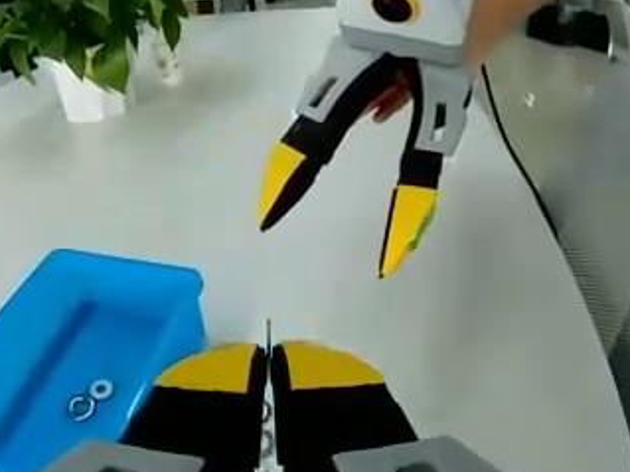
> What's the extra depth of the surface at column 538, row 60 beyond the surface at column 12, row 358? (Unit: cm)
370.7 centimetres
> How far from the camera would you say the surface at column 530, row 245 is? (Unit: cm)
33.2 centimetres
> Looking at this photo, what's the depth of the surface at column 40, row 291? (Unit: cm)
24.1 centimetres
